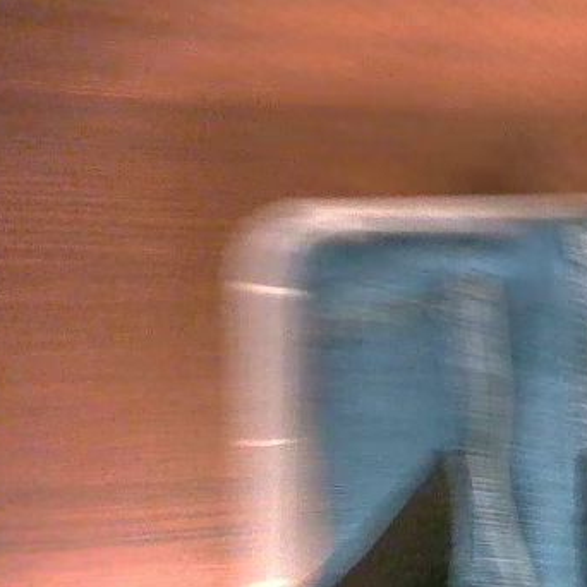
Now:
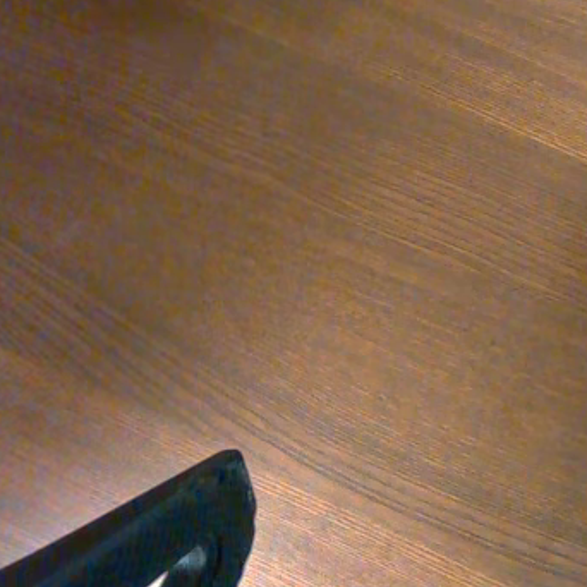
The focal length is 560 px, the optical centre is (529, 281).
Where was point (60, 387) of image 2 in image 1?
out of view
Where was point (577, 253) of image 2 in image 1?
[185, 200]
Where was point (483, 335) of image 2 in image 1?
[111, 328]
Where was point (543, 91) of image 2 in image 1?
[78, 35]
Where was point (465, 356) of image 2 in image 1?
[99, 357]
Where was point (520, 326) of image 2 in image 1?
[150, 302]
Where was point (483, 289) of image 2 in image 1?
[92, 279]
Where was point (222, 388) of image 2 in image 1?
out of view
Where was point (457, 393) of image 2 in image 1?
[105, 400]
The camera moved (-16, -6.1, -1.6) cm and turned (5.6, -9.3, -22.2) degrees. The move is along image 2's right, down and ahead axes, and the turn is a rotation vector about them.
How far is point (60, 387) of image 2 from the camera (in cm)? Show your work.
Same point in image 1: out of view, so can't triangulate
Depth by eye ≈ 37.1 cm
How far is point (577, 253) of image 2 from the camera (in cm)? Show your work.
Same point in image 1: (185, 200)
Lens distortion: small
Without the rotation = (185, 200) rotated by (-5.6, 9.3, 22.2) degrees = (342, 162)
Shift in x = 342 - 577 = -235 px
Pixels from centre = 342 - 529 = -187 px
Depth = (focal length · move right - pixels from centre · move ahead) / shift = (560 · (-16) - (-187) · (-1.6)) / (-235) = (-8960 - 299.2) / (-235) = -9259.2 / (-235) = 39.4 cm
